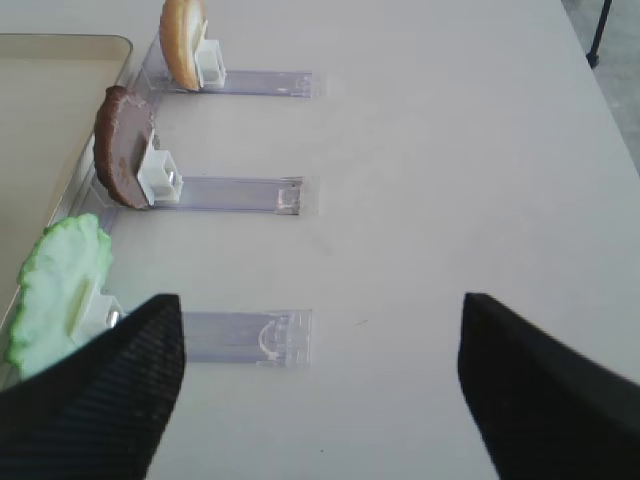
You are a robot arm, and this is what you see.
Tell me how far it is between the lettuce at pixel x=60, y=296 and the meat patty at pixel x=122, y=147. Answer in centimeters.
12.0 cm
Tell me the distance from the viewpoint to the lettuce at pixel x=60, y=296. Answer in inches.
10.7 in
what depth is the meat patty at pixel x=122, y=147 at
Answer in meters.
0.347 m
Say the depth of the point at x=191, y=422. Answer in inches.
12.0 in
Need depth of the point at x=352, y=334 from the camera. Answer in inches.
13.3 in
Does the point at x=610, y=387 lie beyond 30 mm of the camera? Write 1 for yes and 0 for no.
1
